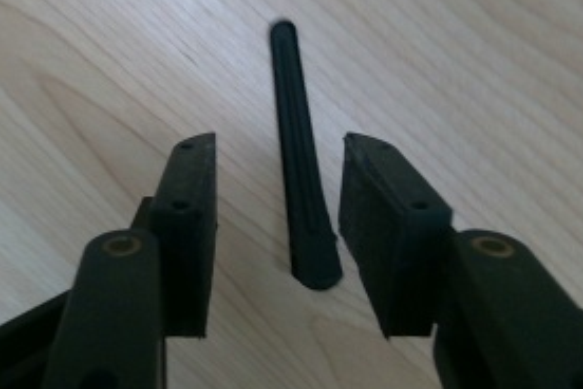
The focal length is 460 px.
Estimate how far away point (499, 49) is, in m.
0.14
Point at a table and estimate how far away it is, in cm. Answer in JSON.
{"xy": [7, 47], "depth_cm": 13.5}
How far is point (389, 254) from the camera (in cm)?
7.5
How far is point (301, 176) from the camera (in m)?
0.14
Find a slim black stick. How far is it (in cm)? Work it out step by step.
Location: (298, 174)
Opposite edges: (270, 26), (320, 289)
Span in pixels = √((320 − 270)² + (289 − 26)²) = 268 px
Actual span ≈ 8.2 cm
Distance from the camera = focal length × actual span / span in pixels = 460 × 8.2 / 268 = 14.1 cm
